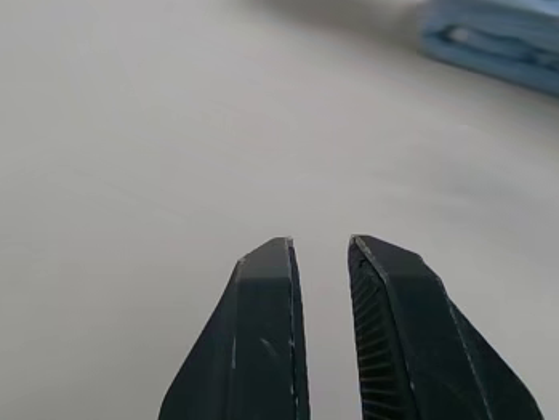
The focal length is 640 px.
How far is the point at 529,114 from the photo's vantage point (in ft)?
1.224

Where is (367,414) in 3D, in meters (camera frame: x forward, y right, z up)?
(0.079, 0.011, -0.026)

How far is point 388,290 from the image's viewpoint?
77 mm

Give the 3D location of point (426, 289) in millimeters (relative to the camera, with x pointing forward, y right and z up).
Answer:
(77, 18, -10)

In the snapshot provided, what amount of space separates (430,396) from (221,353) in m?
0.022

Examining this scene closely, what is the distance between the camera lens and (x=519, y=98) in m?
0.388

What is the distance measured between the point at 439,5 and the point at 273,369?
0.380 metres

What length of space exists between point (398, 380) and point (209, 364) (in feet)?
0.066

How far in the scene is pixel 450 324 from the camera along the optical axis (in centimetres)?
7.2

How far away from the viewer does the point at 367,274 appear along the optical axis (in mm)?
84

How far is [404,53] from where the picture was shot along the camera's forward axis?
40.8 centimetres

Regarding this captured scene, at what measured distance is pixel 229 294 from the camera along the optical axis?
0.258 feet

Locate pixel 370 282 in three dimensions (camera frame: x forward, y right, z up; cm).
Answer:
(8.2, 1.2, -0.9)

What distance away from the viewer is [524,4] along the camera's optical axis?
1.286ft

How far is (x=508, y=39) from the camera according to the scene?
39.9 cm
